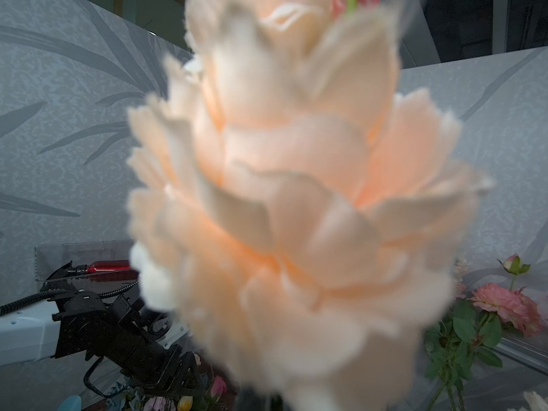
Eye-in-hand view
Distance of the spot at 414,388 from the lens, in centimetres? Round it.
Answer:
6 cm.
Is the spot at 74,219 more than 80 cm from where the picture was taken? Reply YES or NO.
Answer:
NO.
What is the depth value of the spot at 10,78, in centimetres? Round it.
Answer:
46 cm.
